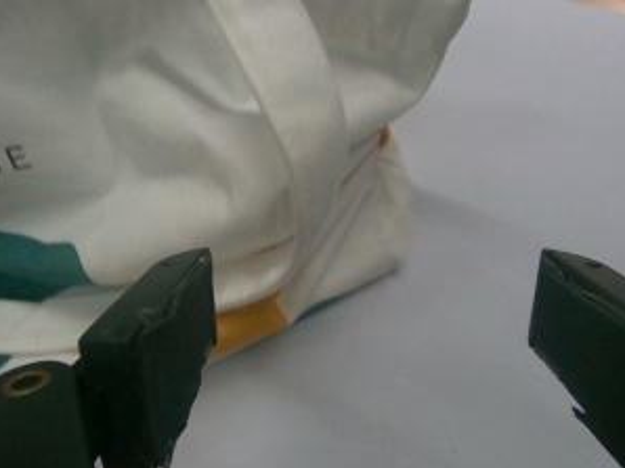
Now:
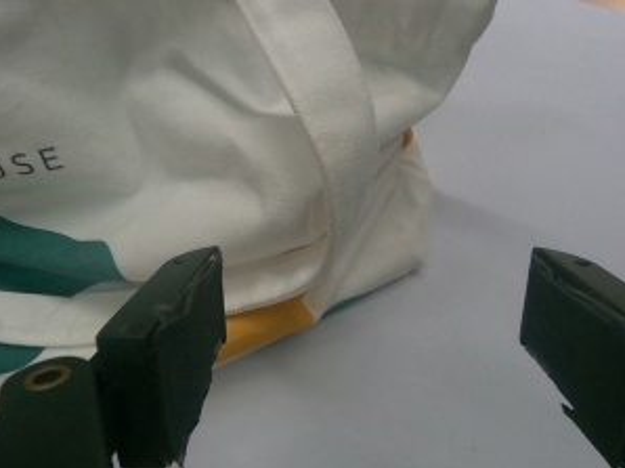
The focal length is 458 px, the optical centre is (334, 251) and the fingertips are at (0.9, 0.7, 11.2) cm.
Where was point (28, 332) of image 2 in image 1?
out of view
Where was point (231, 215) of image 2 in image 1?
[200, 214]
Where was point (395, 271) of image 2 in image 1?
[374, 271]
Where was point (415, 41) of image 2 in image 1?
[389, 39]
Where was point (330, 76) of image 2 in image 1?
[297, 75]
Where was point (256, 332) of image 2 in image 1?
[229, 335]
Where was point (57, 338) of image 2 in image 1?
[25, 345]
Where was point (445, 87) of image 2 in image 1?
[422, 85]
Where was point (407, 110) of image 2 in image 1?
[383, 108]
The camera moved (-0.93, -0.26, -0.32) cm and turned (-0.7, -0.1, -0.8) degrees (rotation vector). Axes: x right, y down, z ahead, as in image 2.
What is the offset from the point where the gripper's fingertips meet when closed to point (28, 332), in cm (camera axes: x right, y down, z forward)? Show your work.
Same point in image 1: out of view, so can't triangulate
Depth ≈ 19.4 cm
Right of the camera ≈ -13.1 cm
Down from the camera ≈ 3.5 cm
Offset = (right, down, depth) - fingertips = (-13.1, 3.5, 19.4) - (0.9, 0.7, 11.2) = (-14.0, 2.8, 8.2) cm
Would the fingertips close on that exact spot? no
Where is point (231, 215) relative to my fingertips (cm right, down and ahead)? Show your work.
Same point in image 1: (200, 214)
Lens distortion: small
Corrected for the turn = (200, 214) rotated by (0.7, 0.1, 0.8) degrees = (201, 207)
Shift in x = 201 - 231 = -30 px
Pixels from centre = 201 - 334 = -133 px
Depth = (focal length × move right - pixels from centre × move ahead) / shift = (458 × (-0.93) - (-133) × (-0.32)) / (-30) = (-425.94 - 42.56) / (-30) = -468.5 / (-30) = 15.6 cm
Right of the camera = (x - centre x) × depth / focal length = (231 - 334) × 15.6 / 458 = -3.5 cm
Down from the camera = (y - centre y) × depth / focal length = (215 - 251) × 15.6 / 458 = -1.2 cm
Offset = (right, down, depth) - fingertips = (-3.5, -1.2, 15.6) - (0.9, 0.7, 11.2) = (-4.4, -1.9, 4.4) cm
Would the fingertips close on that exact spot? no
